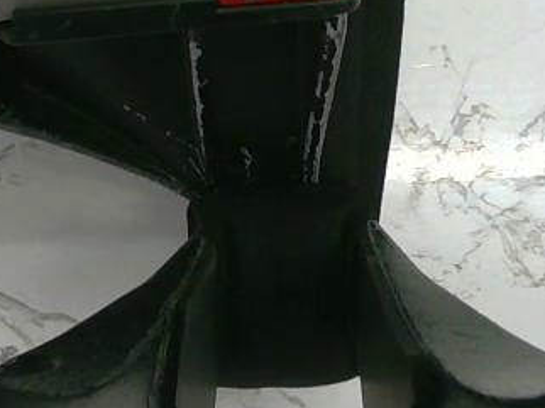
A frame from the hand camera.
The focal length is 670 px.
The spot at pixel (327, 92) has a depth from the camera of 13 centimeters.
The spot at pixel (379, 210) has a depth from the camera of 18 centimeters.
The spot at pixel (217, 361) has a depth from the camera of 13 centimeters.
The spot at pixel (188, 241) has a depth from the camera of 13 centimeters.
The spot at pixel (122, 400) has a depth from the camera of 6 centimeters.
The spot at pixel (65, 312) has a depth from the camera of 19 centimeters.
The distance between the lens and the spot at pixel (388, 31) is 17 centimeters.
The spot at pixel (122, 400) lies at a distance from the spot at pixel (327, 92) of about 8 centimeters.
